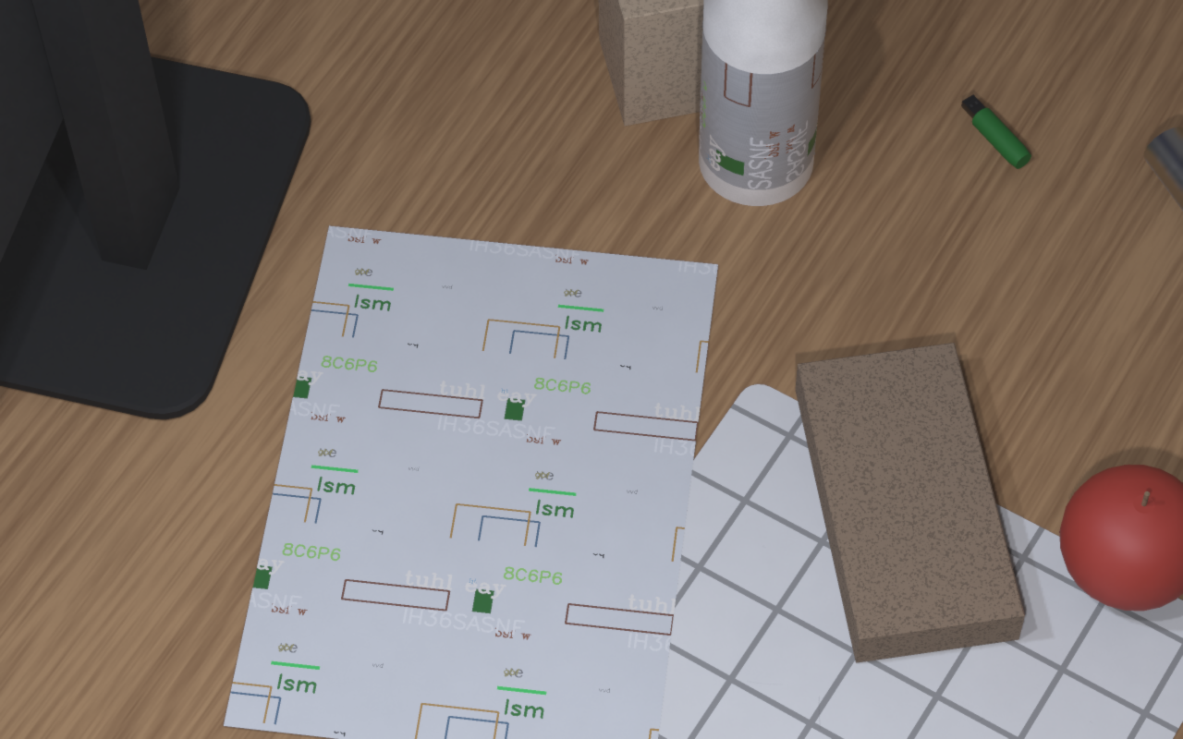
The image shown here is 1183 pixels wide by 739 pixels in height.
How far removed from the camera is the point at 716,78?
153.3 cm

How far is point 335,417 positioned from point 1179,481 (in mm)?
428

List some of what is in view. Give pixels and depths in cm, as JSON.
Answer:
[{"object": "box", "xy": [908, 503], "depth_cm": 147.8}]

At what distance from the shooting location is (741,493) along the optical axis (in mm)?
1513

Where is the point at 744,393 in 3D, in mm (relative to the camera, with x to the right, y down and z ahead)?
(79, 12, 1545)

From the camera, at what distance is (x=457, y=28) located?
66.00 inches

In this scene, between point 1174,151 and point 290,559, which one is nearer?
point 290,559

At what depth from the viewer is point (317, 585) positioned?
1.488 m

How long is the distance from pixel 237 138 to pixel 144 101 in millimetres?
115

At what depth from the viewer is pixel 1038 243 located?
1.594m

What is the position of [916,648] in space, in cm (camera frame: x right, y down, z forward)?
(15.9, 13.6, 145.7)

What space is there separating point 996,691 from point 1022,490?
0.116 m

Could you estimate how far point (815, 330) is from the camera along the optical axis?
156.7 centimetres

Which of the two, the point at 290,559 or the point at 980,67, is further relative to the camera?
the point at 980,67

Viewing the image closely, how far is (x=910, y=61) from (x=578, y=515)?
343 mm

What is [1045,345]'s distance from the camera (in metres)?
1.560

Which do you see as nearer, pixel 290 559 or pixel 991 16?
pixel 290 559

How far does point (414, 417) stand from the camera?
1539mm
